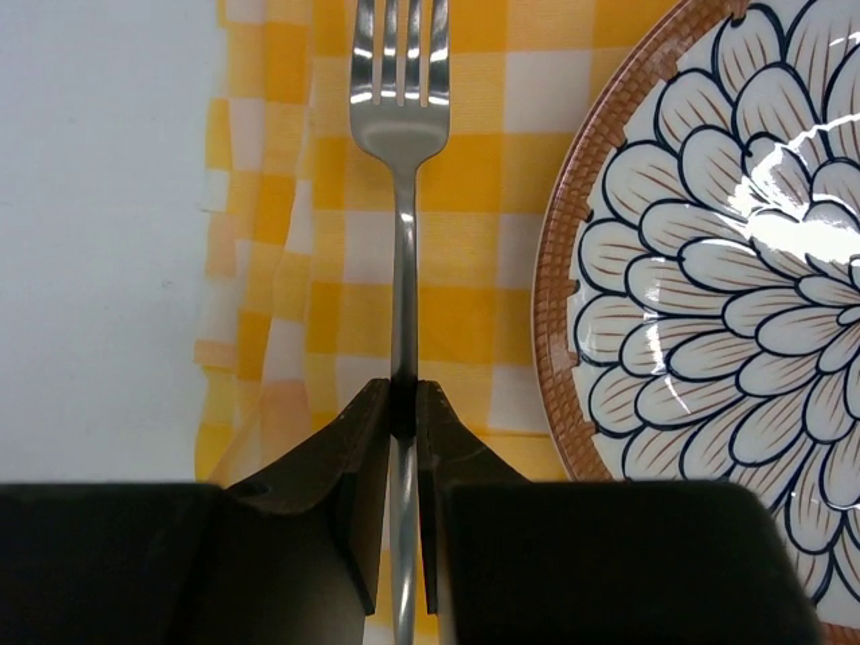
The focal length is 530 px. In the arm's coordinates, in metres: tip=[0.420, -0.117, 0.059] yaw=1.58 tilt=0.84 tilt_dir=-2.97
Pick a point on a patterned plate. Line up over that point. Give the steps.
Patterned plate: pixel (696, 288)
Going straight down, the gripper lands at: (412, 387)
Offset right in the picture ≈ 0.084 m
Offset up in the picture ≈ 0.027 m
Picture right, in the arm's axes = (cos(yaw), sin(yaw)) = (cos(1.58), sin(1.58)) = (-0.009, 1.000)
Picture up, in the arm's axes = (-sin(yaw), cos(yaw)) = (-1.000, -0.009)
Move = offset right · picture right + offset up · picture up = 0.084 · (-0.009, 1.000) + 0.027 · (-1.000, -0.009) = (-0.028, 0.084) m
New position = tip + move = (0.420, -0.117) + (-0.028, 0.084) = (0.392, -0.033) m
Distance to move = √((-0.028)² + 0.084²) = 0.089 m
Already lined up (within 0.02 m)? 0.089 ≥ 0.02, so no
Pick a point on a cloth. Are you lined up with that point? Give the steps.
Cloth: pixel (300, 204)
Going straight down, the gripper lands at: (412, 387)
Offset right in the picture ≈ -0.046 m
Offset up in the picture ≈ 0.057 m
Picture right, in the arm's axes = (cos(yaw), sin(yaw)) = (cos(1.58), sin(1.58)) = (-0.009, 1.000)
Picture up, in the arm's axes = (-sin(yaw), cos(yaw)) = (-1.000, -0.009)
Move = offset right · picture right + offset up · picture up = -0.046 · (-0.009, 1.000) + 0.057 · (-1.000, -0.009) = (-0.057, -0.047) m
New position = tip + move = (0.420, -0.117) + (-0.057, -0.047) = (0.363, -0.164) m
Distance to move = √((-0.057)² + (-0.047)²) = 0.074 m
Lined up (within 0.02 m)? 0.074 ≥ 0.02, so no
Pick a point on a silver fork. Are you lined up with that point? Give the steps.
Silver fork: pixel (401, 131)
Going straight down, the gripper lands at: (412, 387)
Offset right in the picture ≈ -0.002 m
Offset up in the picture ≈ 0.070 m
Picture right, in the arm's axes = (cos(yaw), sin(yaw)) = (cos(1.58), sin(1.58)) = (-0.009, 1.000)
Picture up, in the arm's axes = (-sin(yaw), cos(yaw)) = (-1.000, -0.009)
Move = offset right · picture right + offset up · picture up = -0.002 · (-0.009, 1.000) + 0.070 · (-1.000, -0.009) = (-0.070, -0.003) m
New position = tip + move = (0.420, -0.117) + (-0.070, -0.003) = (0.350, -0.120) m
Distance to move = √((-0.070)² + (-0.003)²) = 0.070 m
Lined up (within 0.02 m)? 0.070 ≥ 0.02, so no
